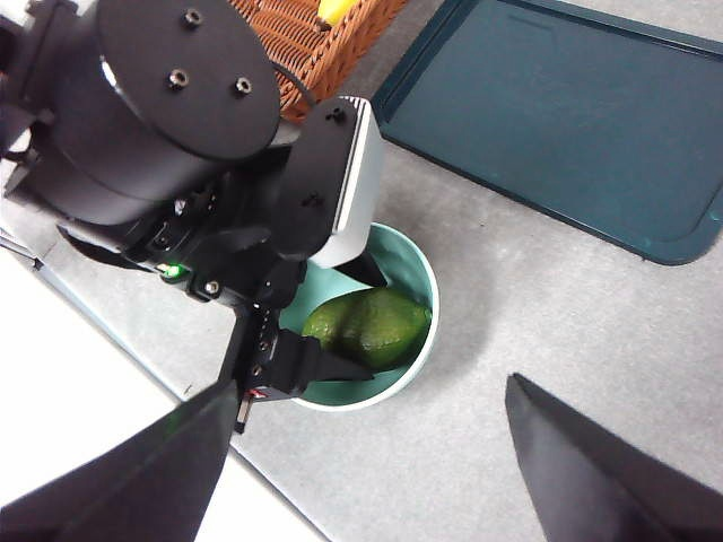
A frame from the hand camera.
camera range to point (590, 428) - 93 millimeters.
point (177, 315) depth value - 412 millimeters.
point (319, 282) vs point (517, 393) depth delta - 251 millimeters.
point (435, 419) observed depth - 322 millimeters.
